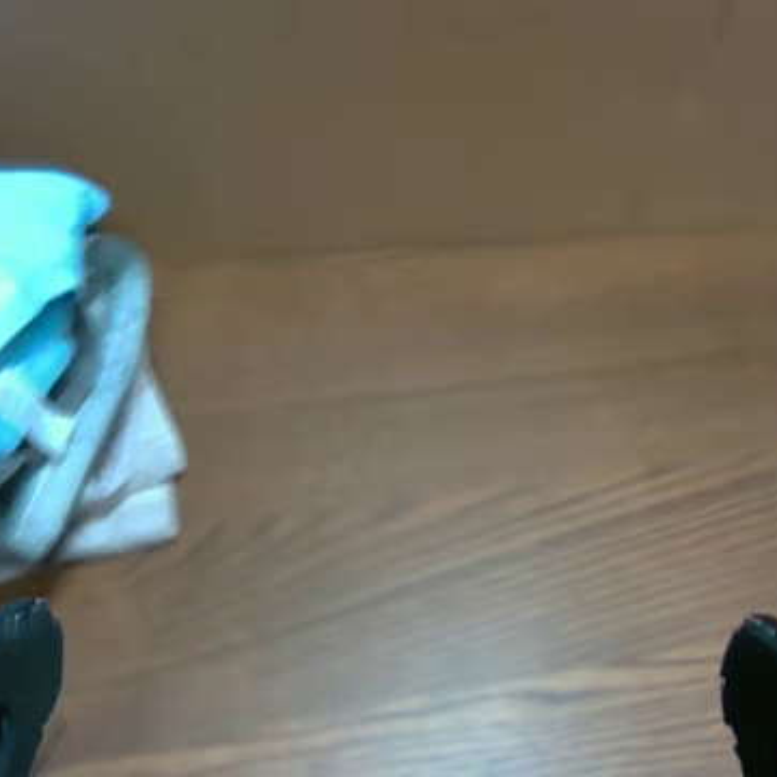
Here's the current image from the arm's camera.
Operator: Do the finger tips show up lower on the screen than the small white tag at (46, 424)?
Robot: Yes.
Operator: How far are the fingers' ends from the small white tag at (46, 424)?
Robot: 13 inches.
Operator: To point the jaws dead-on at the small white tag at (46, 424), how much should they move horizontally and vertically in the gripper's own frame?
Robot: Left: 7 inches; down: 4 inches.
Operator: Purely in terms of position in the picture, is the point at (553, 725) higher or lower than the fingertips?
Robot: Lower.
